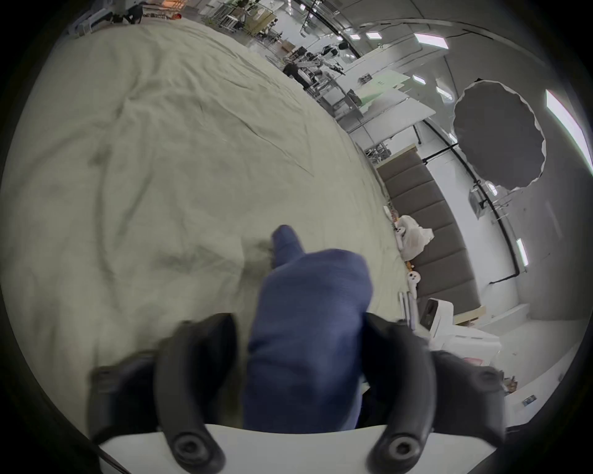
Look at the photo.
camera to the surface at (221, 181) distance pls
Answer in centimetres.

15.0 cm

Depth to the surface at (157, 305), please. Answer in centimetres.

7.8 cm

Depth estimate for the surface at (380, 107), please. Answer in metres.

2.656 m

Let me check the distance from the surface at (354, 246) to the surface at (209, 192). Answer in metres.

0.265 m

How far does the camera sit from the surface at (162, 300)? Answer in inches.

3.2 in

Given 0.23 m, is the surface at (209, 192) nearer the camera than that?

yep

